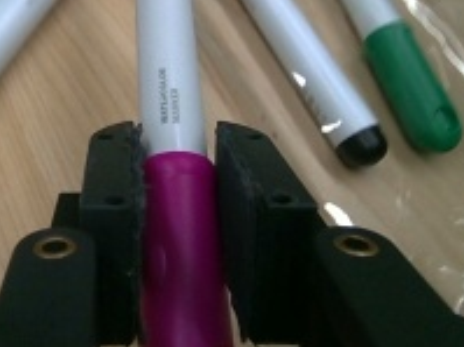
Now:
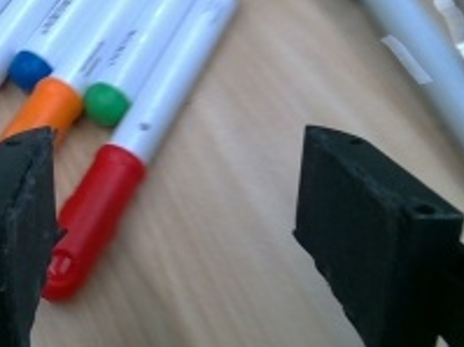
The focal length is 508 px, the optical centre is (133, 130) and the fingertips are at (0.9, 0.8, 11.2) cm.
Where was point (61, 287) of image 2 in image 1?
out of view
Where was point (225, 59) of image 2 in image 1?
[47, 42]
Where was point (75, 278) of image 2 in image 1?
out of view
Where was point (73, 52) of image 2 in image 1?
out of view
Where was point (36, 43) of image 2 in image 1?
out of view
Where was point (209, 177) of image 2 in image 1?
[9, 169]
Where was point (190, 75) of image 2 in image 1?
out of view
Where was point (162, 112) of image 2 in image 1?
out of view
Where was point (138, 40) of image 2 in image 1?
out of view
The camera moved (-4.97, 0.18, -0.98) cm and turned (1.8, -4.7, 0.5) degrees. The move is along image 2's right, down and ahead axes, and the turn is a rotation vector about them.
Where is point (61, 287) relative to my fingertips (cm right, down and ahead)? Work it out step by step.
Match in image 1: out of view, so can't triangulate
Depth by eye ≈ 13.6 cm
Right of the camera = (x - centre x) · depth / focal length = (61 - 133) · 13.6 / 508 = -1.9 cm
Down from the camera = (y - centre y) · depth / focal length = (287 - 130) · 13.6 / 508 = 4.2 cm
From the fingertips = (right, down, depth) - fingertips = (-1.9, 4.2, 13.6) - (0.9, 0.8, 11.2) = (-2.8, 3.4, 2.4) cm
Is that point where the fingertips would close? no
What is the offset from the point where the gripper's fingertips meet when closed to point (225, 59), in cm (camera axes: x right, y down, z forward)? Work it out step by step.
Match in image 1: (47, 42)
Lens distortion: small
Corrected for the turn = (47, 42) rotated by (-1.8, 4.7, -0.5) degrees = (89, 60)
Parallax in x = 89 - 225 = -136 px
Pixels from centre = 89 - 133 = -44 px
Depth = (focal length · move right - pixels from centre · move ahead) / parallax = (508 · (-4.97) - (-44) · (-0.98)) / (-136) = (-2524.76 - 43.12) / (-136) = -2567.88 / (-136) = 18.9 cm
Right of the camera = (x - centre x) · depth / focal length = (225 - 133) · 18.9 / 508 = 3.4 cm
Down from the camera = (y - centre y) · depth / focal length = (59 - 130) · 18.9 / 508 = -2.6 cm
From the fingertips = (right, down, depth) - fingertips = (3.4, -2.6, 18.9) - (0.9, 0.8, 11.2) = (2.5, -3.4, 7.7) cm
Is that point where the fingertips would close? no
